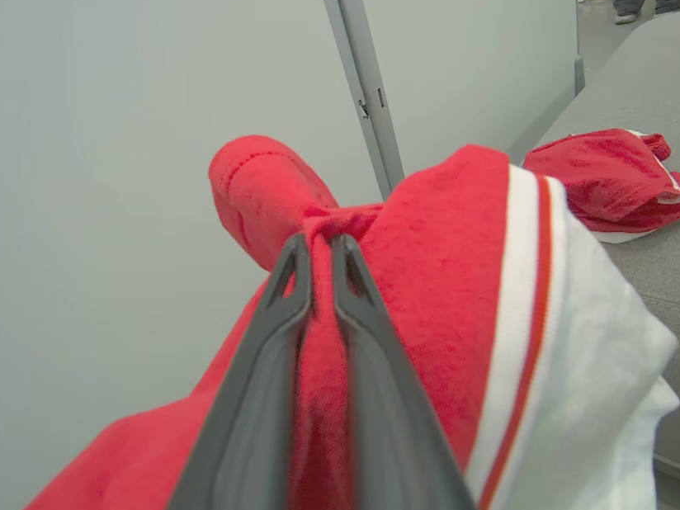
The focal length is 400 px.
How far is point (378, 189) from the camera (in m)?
0.745
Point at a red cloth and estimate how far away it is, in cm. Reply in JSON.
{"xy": [628, 195], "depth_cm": 39.8}
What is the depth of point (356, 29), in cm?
64.5
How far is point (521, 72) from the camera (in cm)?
102.0
